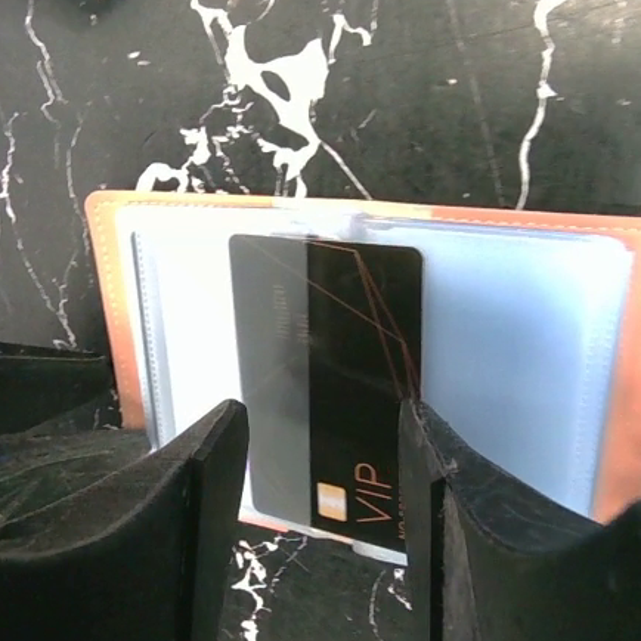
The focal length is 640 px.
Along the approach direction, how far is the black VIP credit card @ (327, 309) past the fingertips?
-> 1.1 inches
